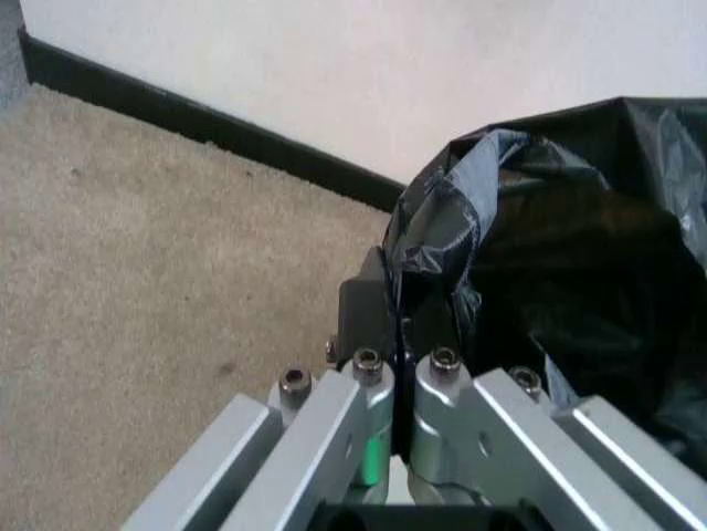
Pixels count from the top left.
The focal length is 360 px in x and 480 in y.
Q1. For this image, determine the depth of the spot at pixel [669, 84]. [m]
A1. 0.534

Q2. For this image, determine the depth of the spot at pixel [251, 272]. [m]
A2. 0.504

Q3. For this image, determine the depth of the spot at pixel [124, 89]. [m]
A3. 0.557

